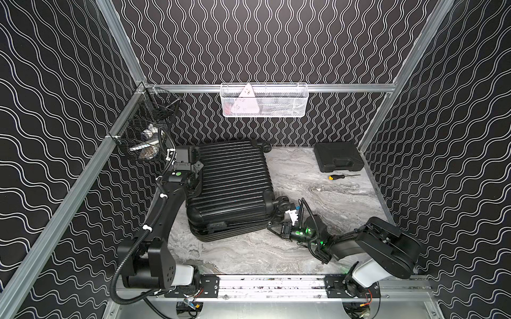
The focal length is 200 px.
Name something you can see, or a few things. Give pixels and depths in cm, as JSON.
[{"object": "black wire mesh basket", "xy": [141, 133], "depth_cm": 85.0}, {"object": "yellow black screwdriver", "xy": [332, 177], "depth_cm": 106.2}, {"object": "pink triangle card", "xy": [247, 103], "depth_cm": 87.5}, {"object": "black plastic tool case", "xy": [342, 155], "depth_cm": 109.8}, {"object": "aluminium base rail", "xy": [302, 288], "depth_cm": 77.1}]
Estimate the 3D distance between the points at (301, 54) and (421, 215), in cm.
82.9
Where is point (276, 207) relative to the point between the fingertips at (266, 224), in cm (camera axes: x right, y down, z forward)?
3.7, -7.5, -3.7
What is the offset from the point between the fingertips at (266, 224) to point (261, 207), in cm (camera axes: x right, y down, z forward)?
-2.3, -7.9, -5.4
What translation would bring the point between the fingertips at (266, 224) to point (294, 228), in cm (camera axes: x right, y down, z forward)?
10.3, -0.1, -5.5
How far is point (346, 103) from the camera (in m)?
1.040
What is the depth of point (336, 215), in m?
0.944
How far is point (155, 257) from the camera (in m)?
0.405
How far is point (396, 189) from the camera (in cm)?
94.8
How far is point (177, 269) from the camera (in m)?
0.555
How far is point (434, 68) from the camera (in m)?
0.758
